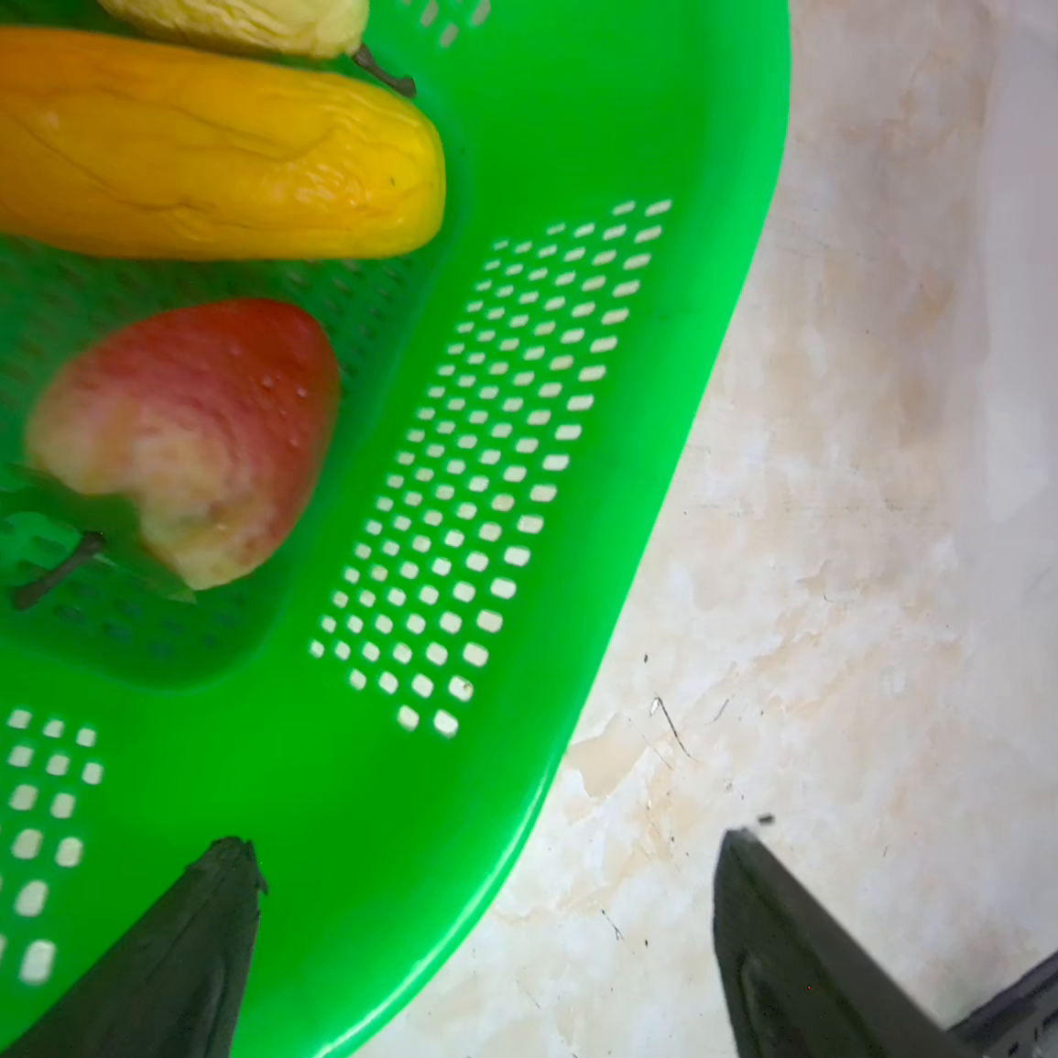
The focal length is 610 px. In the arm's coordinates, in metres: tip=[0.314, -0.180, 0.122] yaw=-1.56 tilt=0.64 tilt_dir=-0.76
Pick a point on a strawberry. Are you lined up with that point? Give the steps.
Strawberry: pixel (201, 437)
Where the gripper would land if lowered vertically: (378, 771)
Gap right in the image ≈ -0.033 m
Gap up in the image ≈ 0.067 m
Image right, in the arm's axes = (cos(yaw), sin(yaw)) = (cos(-1.56), sin(-1.56)) = (0.011, -1.000)
Image up, in the arm's axes = (-sin(yaw), cos(yaw)) = (1.000, 0.011)
Move = gap right · image right + gap up · image up = -0.033 · (0.011, -1.000) + 0.067 · (1.000, 0.011) = (0.067, 0.034) m
Goal = tip + move = (0.314, -0.180) + (0.067, 0.034) = (0.381, -0.146) m
Length of the move = √(0.067² + 0.034²) = 0.075 m
Lined up (within 0.02 m)? 0.075 ≥ 0.02, so no
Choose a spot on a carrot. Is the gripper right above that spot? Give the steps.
Carrot: pixel (159, 144)
Where the gripper would land if lowered vertically: (378, 771)
Gap right in the image ≈ -0.040 m
Gap up in the image ≈ 0.125 m
Image right, in the arm's axes = (cos(yaw), sin(yaw)) = (cos(-1.56), sin(-1.56)) = (0.011, -1.000)
Image up, in the arm's axes = (-sin(yaw), cos(yaw)) = (1.000, 0.011)
Move = gap right · image right + gap up · image up = -0.040 · (0.011, -1.000) + 0.125 · (1.000, 0.011) = (0.125, 0.041) m
Goal = tip + move = (0.314, -0.180) + (0.125, 0.041) = (0.439, -0.139) m
Length of the move = √(0.125² + 0.041²) = 0.132 m
Lined up (within 0.02 m)? 0.132 ≥ 0.02, so no
